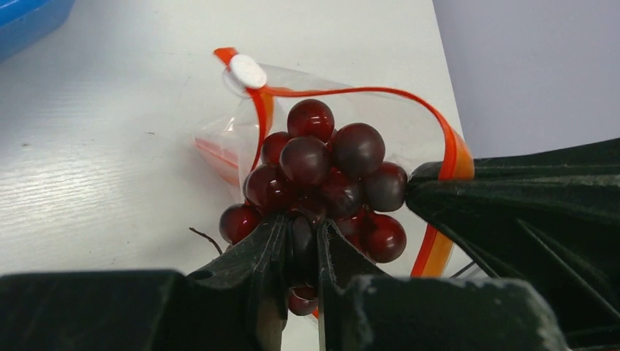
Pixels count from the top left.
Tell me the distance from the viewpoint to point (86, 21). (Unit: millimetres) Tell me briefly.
Somewhere near 280 mm.
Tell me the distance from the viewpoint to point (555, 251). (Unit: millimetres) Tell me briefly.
Somewhere near 108 mm.
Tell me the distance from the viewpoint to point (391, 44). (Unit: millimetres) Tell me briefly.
Somewhere near 554 mm.
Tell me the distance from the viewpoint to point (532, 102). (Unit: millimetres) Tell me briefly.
Somewhere near 584 mm.
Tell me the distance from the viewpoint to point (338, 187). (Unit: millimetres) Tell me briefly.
Somewhere near 124 mm.
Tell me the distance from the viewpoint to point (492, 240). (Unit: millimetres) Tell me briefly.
Somewhere near 117 mm.
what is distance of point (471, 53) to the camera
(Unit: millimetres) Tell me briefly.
Maybe 644 mm.
